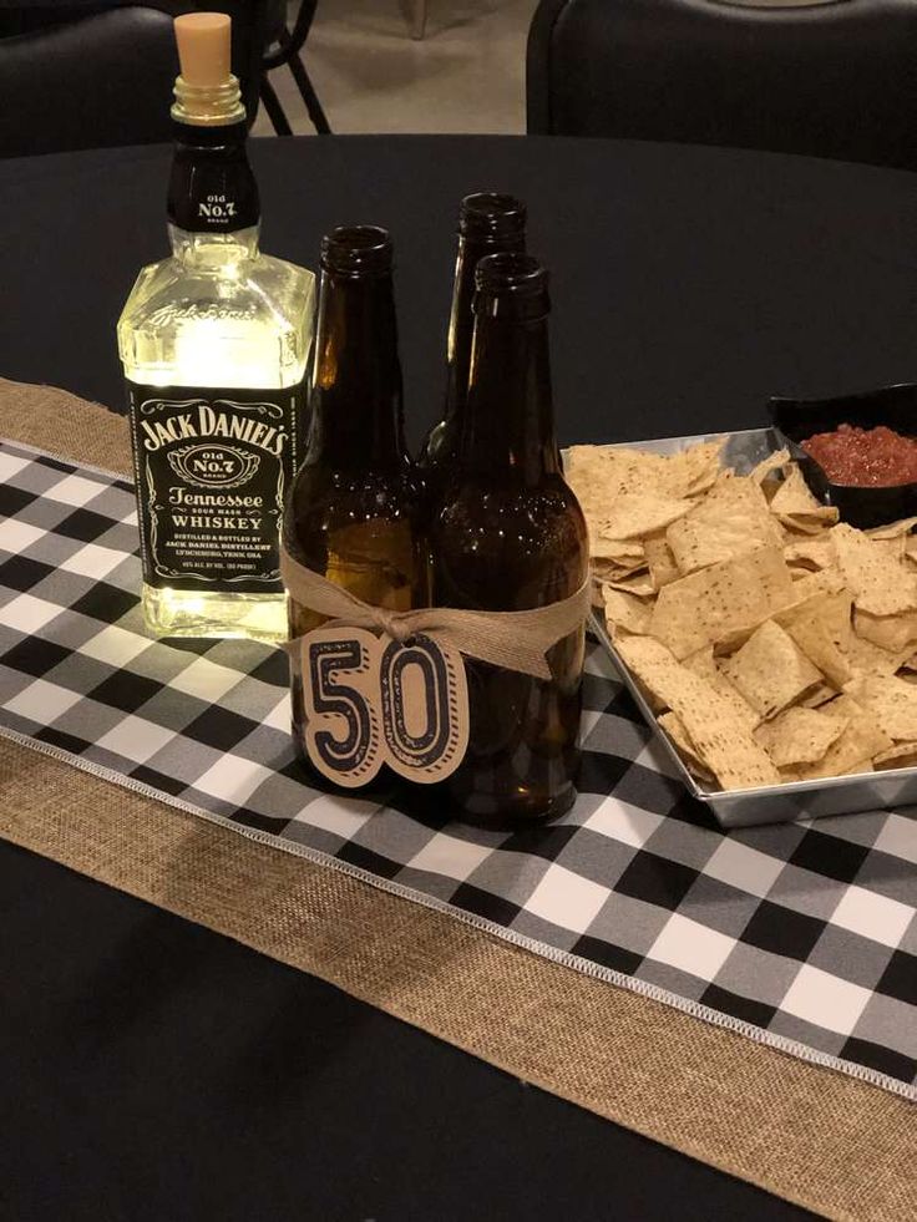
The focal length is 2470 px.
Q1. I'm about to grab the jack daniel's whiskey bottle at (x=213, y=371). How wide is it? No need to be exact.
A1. Side to side, the width of the jack daniel's whiskey bottle at (x=213, y=371) is about 3 inches.

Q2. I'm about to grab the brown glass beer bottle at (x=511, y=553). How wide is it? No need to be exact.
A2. Side to side, the width of the brown glass beer bottle at (x=511, y=553) is about 2 inches.

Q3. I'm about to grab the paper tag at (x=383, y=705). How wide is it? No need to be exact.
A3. Side to side, the width of the paper tag at (x=383, y=705) is about 3 inches.

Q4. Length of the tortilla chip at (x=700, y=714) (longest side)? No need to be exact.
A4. At full length, the tortilla chip at (x=700, y=714) measures close to 3 inches.

